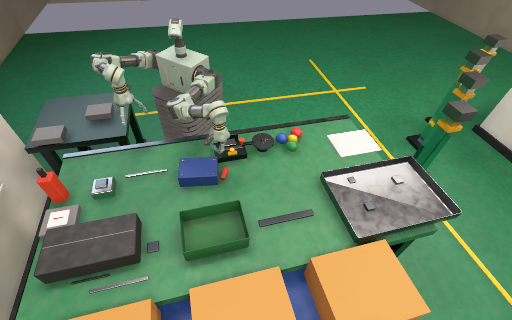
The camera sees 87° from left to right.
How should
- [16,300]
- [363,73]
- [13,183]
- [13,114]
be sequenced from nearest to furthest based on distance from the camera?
[16,300], [13,183], [13,114], [363,73]

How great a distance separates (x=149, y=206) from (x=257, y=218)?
535mm

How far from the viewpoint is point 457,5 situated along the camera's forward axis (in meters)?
5.458

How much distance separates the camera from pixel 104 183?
1326 millimetres

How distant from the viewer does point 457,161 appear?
2778 millimetres

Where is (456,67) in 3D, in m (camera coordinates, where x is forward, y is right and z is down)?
(4.227, 3.148, -1.453)

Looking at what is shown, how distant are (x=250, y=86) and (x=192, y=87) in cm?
224.9

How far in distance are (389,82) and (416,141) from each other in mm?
1295

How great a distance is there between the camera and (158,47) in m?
4.275

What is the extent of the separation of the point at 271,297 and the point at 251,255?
0.205 metres

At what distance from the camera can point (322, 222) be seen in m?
1.304

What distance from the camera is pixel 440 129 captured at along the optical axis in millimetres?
1786

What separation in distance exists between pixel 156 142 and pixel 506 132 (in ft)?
11.325

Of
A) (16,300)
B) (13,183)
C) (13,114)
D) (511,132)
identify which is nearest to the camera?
(16,300)

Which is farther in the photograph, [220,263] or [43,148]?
[43,148]

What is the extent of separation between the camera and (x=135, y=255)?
3.545ft

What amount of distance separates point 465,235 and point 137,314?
8.066 ft

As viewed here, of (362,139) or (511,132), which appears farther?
(511,132)

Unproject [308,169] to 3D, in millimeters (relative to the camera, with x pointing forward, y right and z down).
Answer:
(1538, 300, 54)

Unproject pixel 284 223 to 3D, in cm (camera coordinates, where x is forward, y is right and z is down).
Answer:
(129.2, 13.7, 30.5)

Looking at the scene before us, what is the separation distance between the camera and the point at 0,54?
375.3cm

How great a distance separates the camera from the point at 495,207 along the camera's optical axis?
7.860 ft

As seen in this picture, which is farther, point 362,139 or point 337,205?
point 362,139
